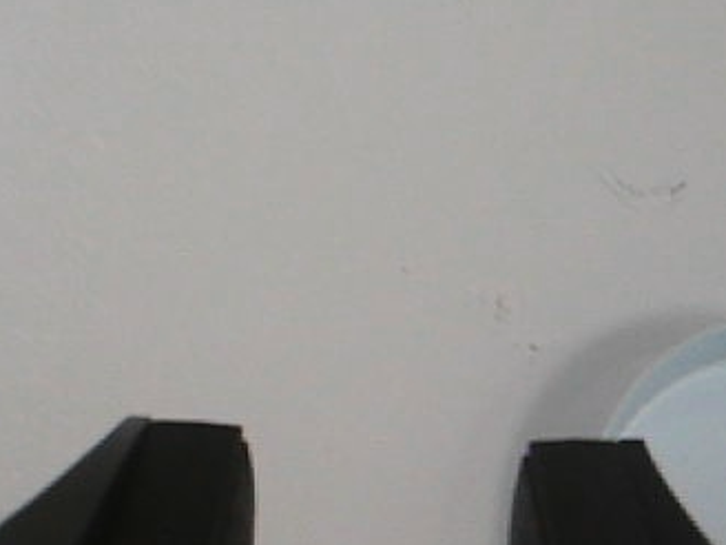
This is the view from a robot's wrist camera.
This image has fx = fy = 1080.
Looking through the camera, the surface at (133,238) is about 34.4 centimetres away.
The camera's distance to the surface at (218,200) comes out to 35.6 centimetres.
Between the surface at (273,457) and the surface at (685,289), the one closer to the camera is the surface at (273,457).
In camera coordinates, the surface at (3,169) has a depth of 33.8 centimetres.
